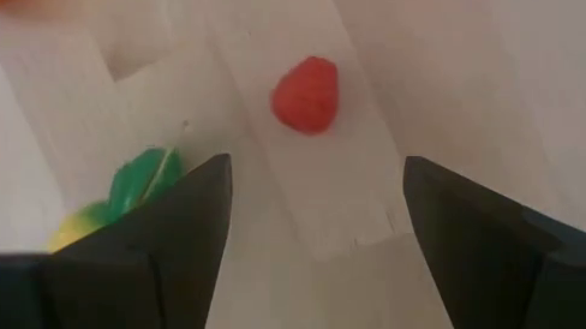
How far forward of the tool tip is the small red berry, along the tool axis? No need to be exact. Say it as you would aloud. Three centimetres
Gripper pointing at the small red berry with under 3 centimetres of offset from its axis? Yep
